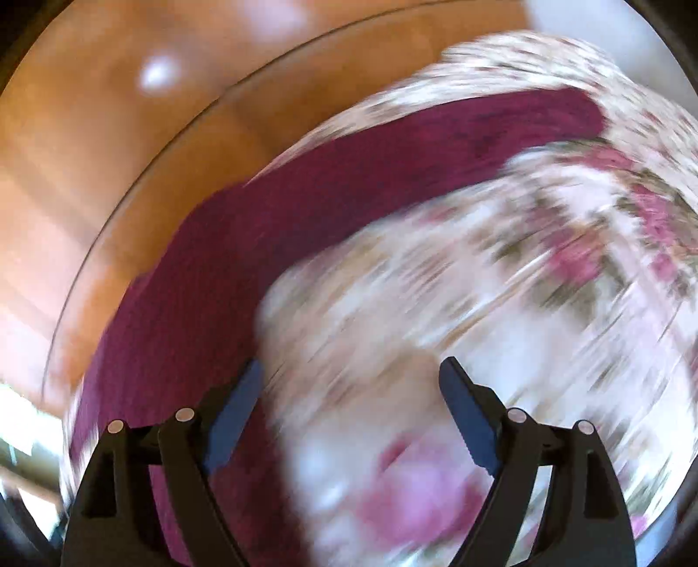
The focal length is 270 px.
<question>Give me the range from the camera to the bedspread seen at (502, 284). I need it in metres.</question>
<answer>The bedspread seen at (502, 284) sits about 0.140 m away.</answer>
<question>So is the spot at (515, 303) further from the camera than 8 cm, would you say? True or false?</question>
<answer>True.</answer>
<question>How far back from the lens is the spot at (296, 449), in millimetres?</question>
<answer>Close to 137 mm.</answer>
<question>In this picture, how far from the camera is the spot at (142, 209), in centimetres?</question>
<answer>The spot at (142, 209) sits about 37.0 cm away.</answer>
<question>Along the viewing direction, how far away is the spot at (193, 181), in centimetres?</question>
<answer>Approximately 38.4 cm.</answer>
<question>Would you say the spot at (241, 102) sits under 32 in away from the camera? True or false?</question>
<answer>True.</answer>
